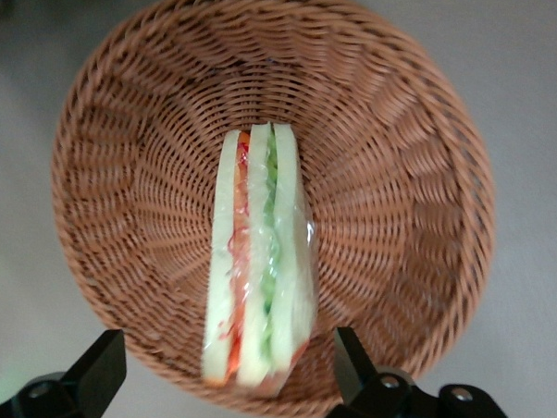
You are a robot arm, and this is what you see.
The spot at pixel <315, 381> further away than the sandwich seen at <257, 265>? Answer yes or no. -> Yes.
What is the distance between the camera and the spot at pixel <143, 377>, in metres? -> Around 0.370 metres.
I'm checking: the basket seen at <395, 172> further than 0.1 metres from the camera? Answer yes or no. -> Yes.
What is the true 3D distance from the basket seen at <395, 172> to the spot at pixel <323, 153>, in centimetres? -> Around 5.0 centimetres.
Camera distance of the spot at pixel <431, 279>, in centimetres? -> Around 23.0 centimetres.
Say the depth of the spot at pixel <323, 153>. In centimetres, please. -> Around 24.6 centimetres.
